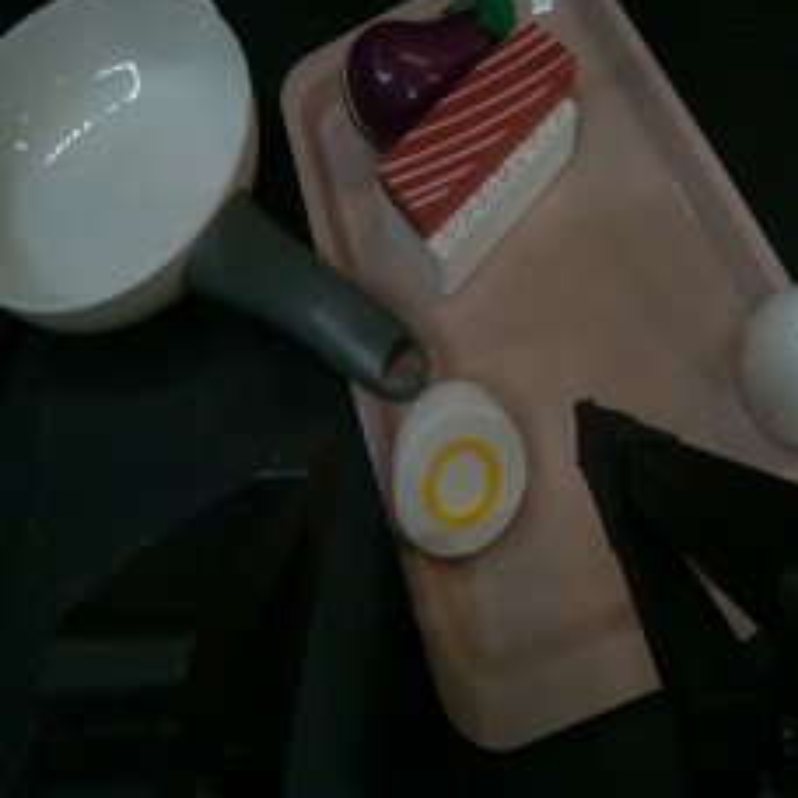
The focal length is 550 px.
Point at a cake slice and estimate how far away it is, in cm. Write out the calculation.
Pixel: (474, 120)
Edge pixels: (415, 229), (570, 53)
Span in the image = √((570 − 415)² + (229 − 53)²) = 235 px
Actual span ≈ 7.5 cm
Depth = focal length × actual span / span in the image = 550 × 7.5 / 235 = 17.6 cm
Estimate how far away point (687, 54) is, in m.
0.232
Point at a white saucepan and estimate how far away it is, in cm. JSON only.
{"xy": [124, 148], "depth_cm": 22.6}
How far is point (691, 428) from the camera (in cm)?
17.9
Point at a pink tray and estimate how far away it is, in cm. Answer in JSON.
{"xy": [666, 271], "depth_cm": 19.8}
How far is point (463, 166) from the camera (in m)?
0.184
